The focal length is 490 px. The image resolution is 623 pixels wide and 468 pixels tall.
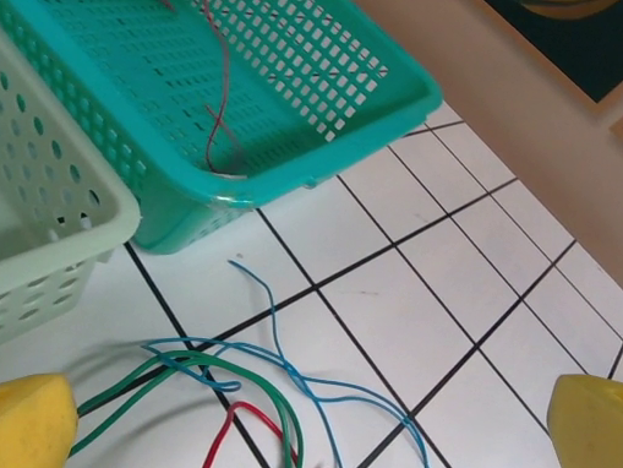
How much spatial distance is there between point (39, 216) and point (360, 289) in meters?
0.208

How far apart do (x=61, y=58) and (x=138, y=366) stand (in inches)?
5.56

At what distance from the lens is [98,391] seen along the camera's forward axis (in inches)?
8.74

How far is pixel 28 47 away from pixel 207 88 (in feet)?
0.648

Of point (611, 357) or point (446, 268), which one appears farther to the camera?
point (611, 357)

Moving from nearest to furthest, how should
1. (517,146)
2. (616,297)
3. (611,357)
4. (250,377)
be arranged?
1. (250,377)
2. (611,357)
3. (616,297)
4. (517,146)

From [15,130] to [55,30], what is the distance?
0.183ft

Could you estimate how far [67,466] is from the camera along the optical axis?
0.654ft

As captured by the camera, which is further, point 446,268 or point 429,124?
point 429,124

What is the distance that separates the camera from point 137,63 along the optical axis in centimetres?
36.9

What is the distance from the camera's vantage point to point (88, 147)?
0.644ft

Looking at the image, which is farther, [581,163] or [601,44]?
[581,163]

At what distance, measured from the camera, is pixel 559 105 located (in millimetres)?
606

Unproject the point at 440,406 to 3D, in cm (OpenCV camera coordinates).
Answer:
(8.4, 11.2, 31.9)

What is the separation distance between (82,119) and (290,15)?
0.248 meters

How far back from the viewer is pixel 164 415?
23.0cm

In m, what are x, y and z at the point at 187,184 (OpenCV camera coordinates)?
(-0.046, -0.019, 0.180)

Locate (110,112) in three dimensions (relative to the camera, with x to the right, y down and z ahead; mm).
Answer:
(-77, -47, 183)

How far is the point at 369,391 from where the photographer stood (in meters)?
0.298

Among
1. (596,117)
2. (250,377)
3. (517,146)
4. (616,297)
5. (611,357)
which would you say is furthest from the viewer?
(517,146)

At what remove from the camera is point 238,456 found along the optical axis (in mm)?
236

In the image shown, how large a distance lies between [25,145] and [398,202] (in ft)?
0.997

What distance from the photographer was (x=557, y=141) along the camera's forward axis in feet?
2.022
